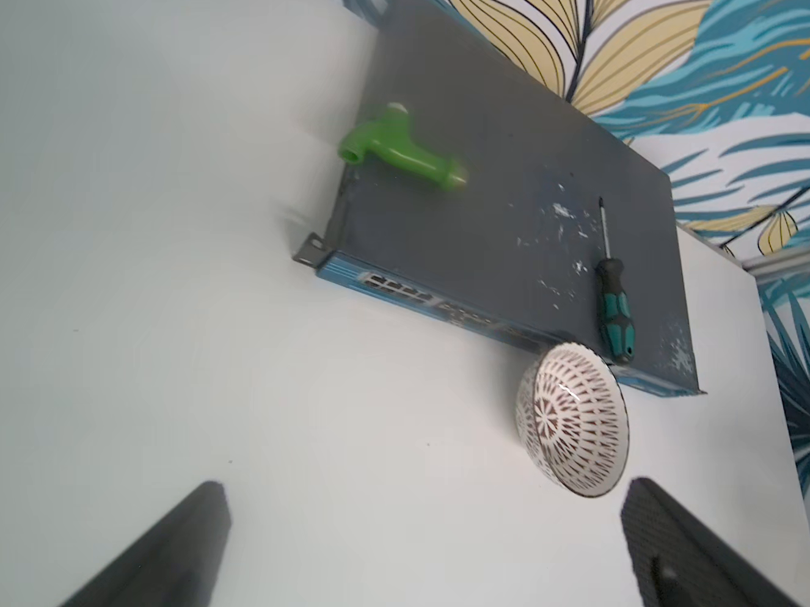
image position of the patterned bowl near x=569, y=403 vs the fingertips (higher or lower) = Higher.
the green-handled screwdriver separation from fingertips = 13.5 inches.
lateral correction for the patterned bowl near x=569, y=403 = Right.
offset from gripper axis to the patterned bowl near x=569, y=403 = Right by 5.5 inches / down by 7.9 inches.
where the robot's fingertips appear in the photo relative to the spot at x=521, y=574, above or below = Above.
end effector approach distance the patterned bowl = 9.1 inches.
